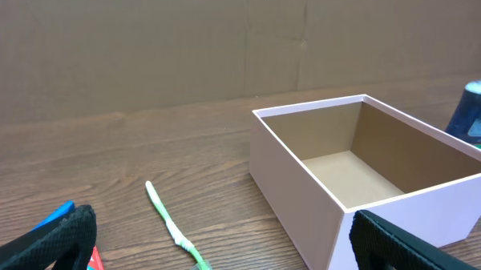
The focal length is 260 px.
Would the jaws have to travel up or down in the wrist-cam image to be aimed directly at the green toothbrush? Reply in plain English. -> Down, in its own frame.
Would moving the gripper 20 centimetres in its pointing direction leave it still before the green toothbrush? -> Nope.
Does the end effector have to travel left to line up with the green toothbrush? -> Yep.
